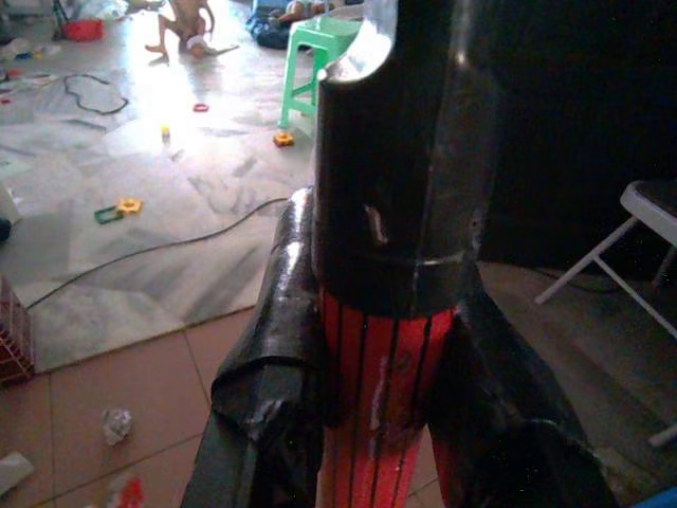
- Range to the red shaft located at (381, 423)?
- About 0.073 m
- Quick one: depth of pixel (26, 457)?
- About 0.786 m
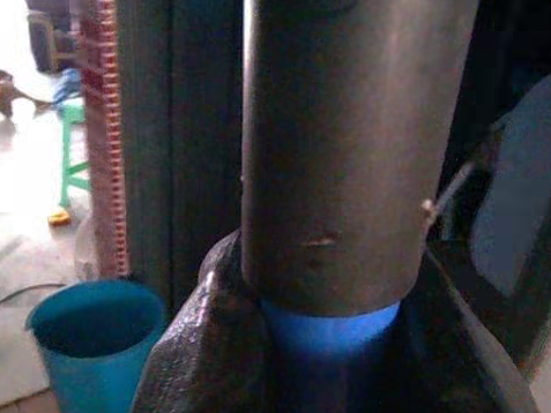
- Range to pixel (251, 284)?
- About 0.066 m
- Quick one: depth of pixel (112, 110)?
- About 0.964 m
